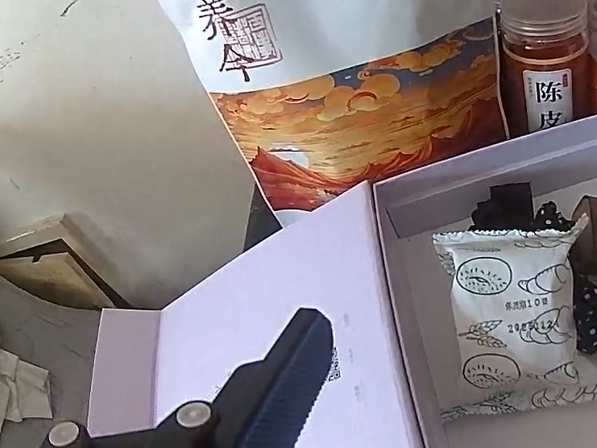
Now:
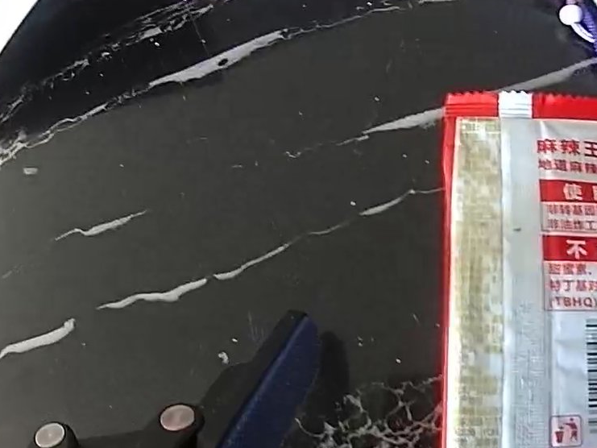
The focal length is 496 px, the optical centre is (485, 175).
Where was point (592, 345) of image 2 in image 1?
out of view
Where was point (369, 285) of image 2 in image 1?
out of view
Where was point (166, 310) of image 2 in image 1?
out of view
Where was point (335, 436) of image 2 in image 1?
out of view
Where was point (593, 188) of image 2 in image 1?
out of view
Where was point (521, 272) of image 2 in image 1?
out of view
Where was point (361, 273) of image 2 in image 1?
out of view
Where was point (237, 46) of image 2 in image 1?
out of view
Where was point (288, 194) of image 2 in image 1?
out of view
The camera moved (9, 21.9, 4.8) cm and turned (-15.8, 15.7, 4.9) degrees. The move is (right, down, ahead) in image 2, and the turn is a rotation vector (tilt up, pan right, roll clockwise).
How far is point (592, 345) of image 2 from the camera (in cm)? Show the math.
Match in image 1: out of view, so can't triangulate
Depth: about 11.8 cm
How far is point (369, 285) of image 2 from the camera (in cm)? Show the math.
Match in image 1: out of view, so can't triangulate
Depth: about 13.4 cm
